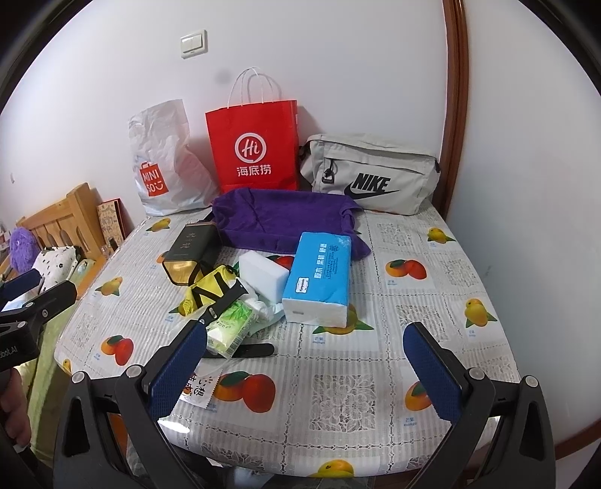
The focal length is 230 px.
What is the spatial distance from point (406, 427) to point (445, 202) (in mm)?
730

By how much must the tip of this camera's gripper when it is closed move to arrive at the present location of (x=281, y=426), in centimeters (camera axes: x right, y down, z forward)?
(-2.9, 16.0, 8.3)

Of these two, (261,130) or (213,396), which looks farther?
(261,130)

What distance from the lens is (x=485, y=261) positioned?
0.510 m

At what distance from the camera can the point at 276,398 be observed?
0.241 metres

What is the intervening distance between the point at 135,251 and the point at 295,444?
1.828ft

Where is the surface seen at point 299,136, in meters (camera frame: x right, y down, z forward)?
(-0.018, -0.360, 0.633)

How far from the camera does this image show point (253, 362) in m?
0.281

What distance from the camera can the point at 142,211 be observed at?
78.2 cm

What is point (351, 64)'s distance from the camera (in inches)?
19.00

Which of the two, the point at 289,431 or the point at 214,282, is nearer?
the point at 289,431

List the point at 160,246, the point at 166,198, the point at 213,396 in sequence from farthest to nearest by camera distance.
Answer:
1. the point at 166,198
2. the point at 160,246
3. the point at 213,396

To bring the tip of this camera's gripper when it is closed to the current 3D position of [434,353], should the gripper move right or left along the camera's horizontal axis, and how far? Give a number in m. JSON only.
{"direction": "right", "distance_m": 0.051}

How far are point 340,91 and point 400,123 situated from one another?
21.1 centimetres

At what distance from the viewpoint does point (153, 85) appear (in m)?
0.482

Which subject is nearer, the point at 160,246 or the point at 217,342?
the point at 217,342

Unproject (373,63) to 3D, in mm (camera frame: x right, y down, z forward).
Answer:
(196, -557, 474)

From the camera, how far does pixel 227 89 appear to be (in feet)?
1.738

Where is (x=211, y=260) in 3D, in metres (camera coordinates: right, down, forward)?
(-0.177, 0.008, 0.410)

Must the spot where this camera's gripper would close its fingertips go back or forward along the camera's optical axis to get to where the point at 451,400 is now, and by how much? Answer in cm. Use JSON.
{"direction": "back", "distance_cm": 7.2}

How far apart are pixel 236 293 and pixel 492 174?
671mm

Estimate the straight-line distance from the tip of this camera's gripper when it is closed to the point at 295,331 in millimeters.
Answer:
202

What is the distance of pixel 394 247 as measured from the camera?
0.461 metres

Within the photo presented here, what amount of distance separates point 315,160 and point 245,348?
0.474 meters

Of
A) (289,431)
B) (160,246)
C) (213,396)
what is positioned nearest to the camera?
(289,431)

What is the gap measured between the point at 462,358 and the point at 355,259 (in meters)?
0.264

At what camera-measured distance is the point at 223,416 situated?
0.218 metres
